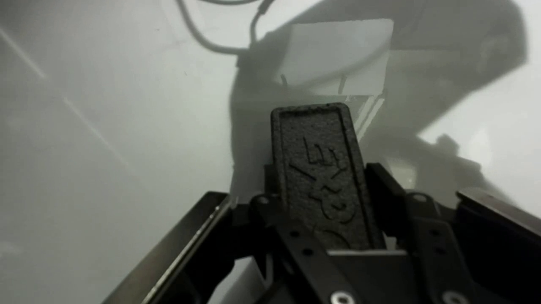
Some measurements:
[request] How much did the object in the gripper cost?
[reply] The photo can't tell that.
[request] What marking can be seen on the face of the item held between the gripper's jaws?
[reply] It has raised lettering, with letters that look like "EXP", inside a raised border.
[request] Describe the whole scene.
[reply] A black gripper reaches in from the bottom of the view and holds a dark object above a shiny, pale surface. Shadows fall across the surface, and a paler four-sided patch and a thin, curving cable-like shape show near the top.
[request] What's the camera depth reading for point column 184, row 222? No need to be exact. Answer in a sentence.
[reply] The photo places point column 184, row 222 at a depth of 0.11 m.
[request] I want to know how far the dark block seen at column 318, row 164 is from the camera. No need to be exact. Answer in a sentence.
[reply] Measured from the camera, the dark block seen at column 318, row 164 is 0.17 m away.
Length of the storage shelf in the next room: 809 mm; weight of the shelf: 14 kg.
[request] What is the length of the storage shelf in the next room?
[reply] The storage shelf in the next room is 809 mm long.
